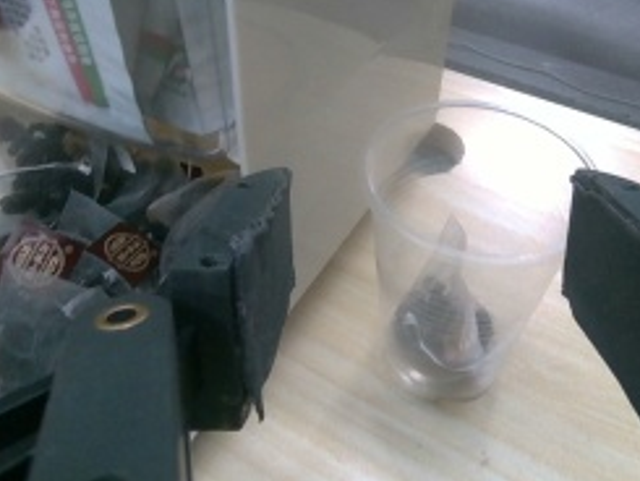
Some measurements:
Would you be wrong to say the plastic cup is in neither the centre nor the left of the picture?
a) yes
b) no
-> b
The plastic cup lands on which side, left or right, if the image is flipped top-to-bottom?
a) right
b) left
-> a
